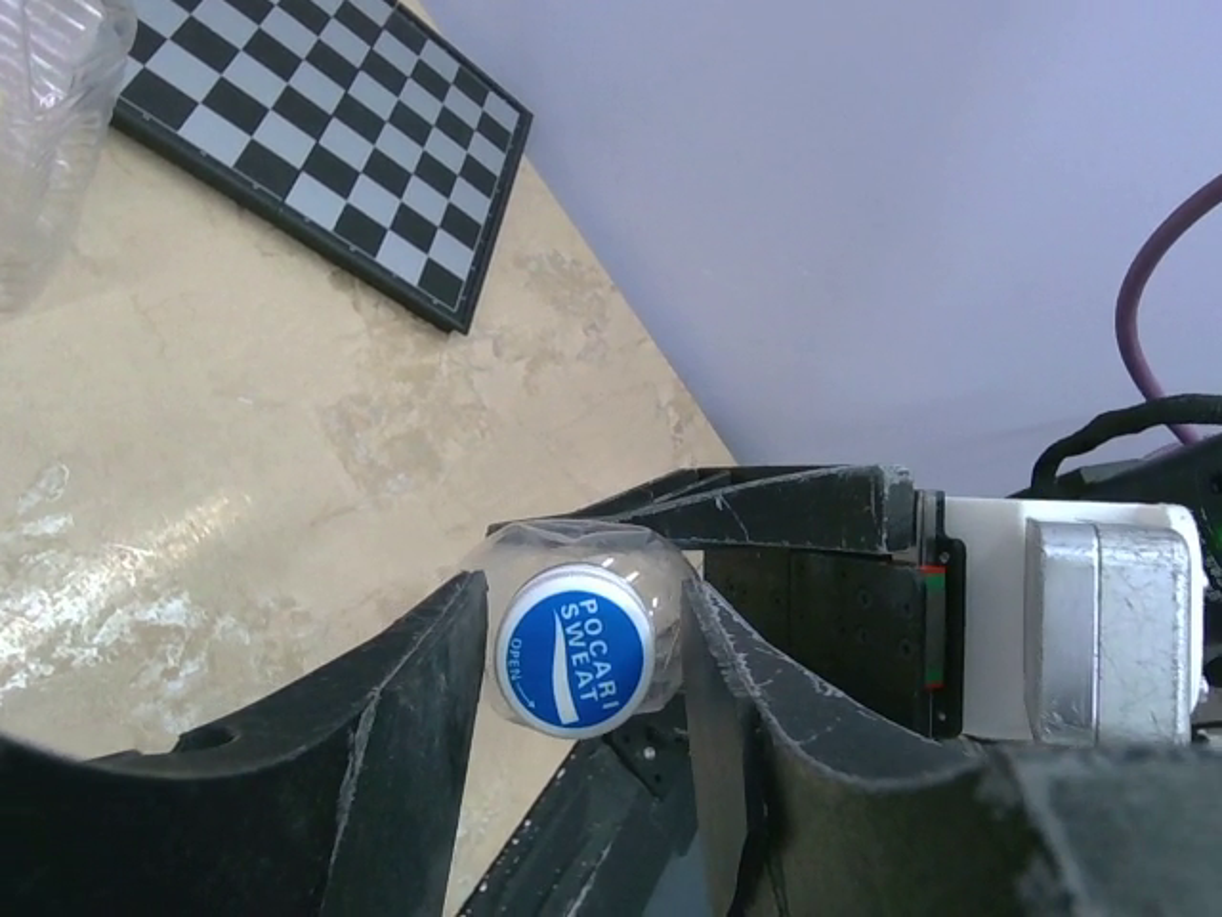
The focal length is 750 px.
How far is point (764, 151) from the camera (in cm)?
67.7
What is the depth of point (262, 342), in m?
0.488
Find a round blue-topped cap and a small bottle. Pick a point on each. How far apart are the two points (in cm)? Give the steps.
Round blue-topped cap: pixel (575, 639), depth ≈ 13.3 cm
Small bottle: pixel (583, 593), depth ≈ 13.4 cm
Difference across the image ≈ 0.8 cm
Depth difference = 13.4 - 13.3 = 0.1 cm
Distance = √(difference across the image² + depth difference²) = √(0.8² + 0.1²) = 0.8 cm
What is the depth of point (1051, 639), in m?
0.134
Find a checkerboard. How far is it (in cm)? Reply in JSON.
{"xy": [329, 113], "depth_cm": 57.5}
